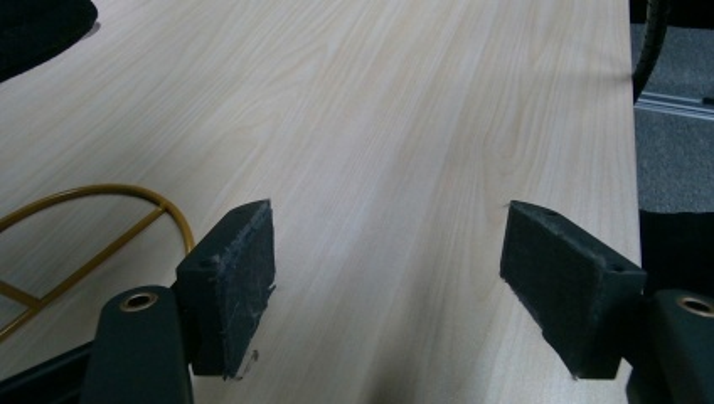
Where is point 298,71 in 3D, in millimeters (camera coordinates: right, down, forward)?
(-48, -108, 300)

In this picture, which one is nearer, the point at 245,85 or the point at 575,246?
the point at 575,246

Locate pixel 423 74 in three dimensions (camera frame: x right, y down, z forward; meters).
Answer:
(0.051, -0.099, 0.282)

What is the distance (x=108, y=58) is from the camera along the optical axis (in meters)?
0.342

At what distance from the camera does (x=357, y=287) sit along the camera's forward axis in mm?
183

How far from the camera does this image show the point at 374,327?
0.170 metres

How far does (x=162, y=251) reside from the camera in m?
0.206

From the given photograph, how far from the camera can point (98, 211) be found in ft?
0.746

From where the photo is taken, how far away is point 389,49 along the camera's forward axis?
0.308 meters

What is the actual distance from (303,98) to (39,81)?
0.832ft

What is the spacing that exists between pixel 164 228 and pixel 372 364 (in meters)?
0.145

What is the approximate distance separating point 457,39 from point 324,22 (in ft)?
0.413

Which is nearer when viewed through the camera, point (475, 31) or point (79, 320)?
point (79, 320)

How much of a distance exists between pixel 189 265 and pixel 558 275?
78mm

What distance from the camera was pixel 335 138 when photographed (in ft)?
0.815

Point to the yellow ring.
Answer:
(101, 219)

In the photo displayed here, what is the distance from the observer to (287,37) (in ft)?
1.095

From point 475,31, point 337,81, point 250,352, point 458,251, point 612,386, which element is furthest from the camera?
point 475,31
